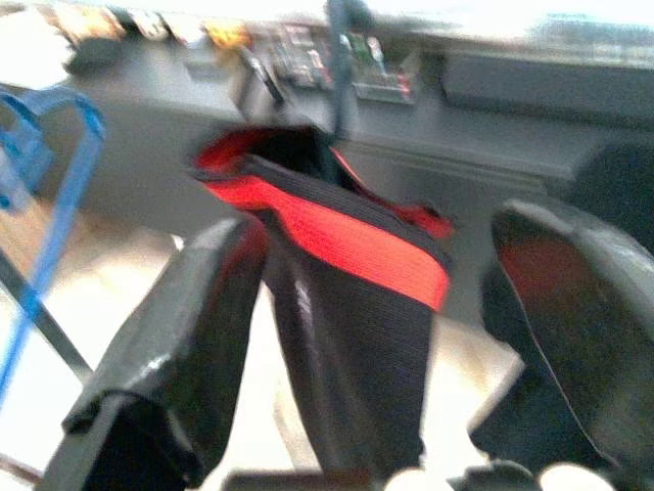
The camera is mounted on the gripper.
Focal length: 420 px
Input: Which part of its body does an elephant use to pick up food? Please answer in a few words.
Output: Its trunk
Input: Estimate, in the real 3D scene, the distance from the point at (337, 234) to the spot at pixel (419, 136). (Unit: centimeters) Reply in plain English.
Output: Roughly 47.4 centimetres.
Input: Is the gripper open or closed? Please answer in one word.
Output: Open
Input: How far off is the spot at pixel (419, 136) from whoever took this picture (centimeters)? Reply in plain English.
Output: Approximately 54.9 centimetres.
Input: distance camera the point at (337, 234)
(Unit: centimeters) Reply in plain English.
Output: Roughly 11.1 centimetres from the viewpoint.
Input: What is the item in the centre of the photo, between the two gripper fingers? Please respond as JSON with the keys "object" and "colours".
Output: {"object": "piece of fabric", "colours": ["black", "red"]}
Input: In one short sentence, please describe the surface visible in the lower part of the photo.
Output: It is a pale, brightly lit surface.
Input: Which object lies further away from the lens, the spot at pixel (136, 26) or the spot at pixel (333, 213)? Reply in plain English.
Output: That's the spot at pixel (136, 26).
